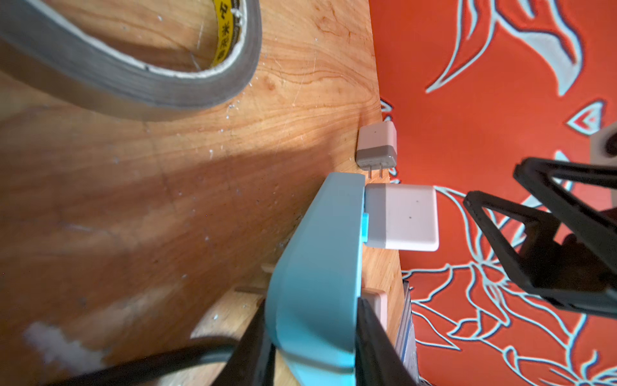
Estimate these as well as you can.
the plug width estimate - 5.2 cm.
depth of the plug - 16.2 cm.
